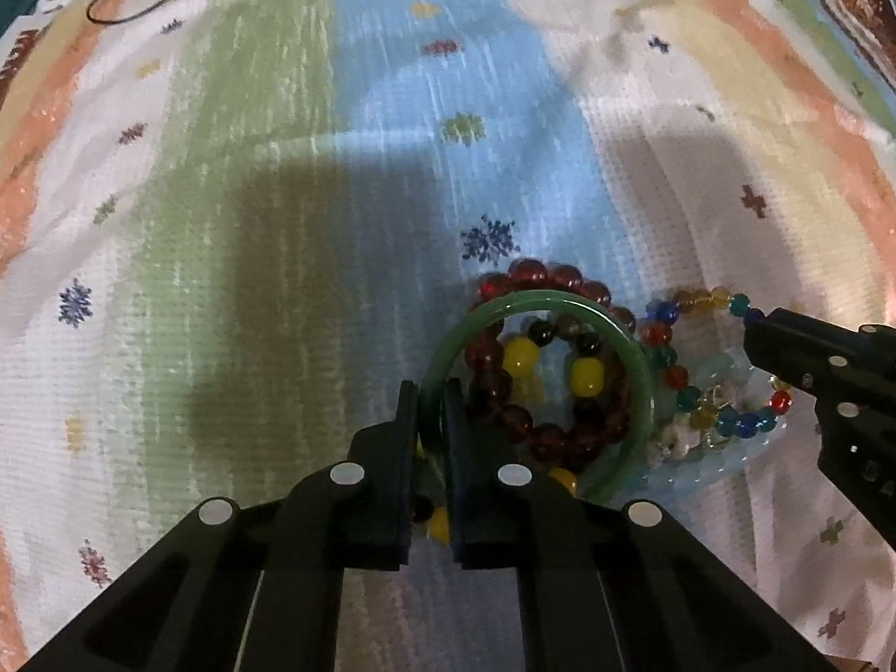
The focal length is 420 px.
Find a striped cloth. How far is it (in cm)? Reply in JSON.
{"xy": [285, 128], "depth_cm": 18.3}
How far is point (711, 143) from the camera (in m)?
0.174
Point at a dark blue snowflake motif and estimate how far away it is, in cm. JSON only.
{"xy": [490, 241], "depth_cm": 15.9}
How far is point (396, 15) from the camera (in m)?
0.216
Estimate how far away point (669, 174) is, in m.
0.167
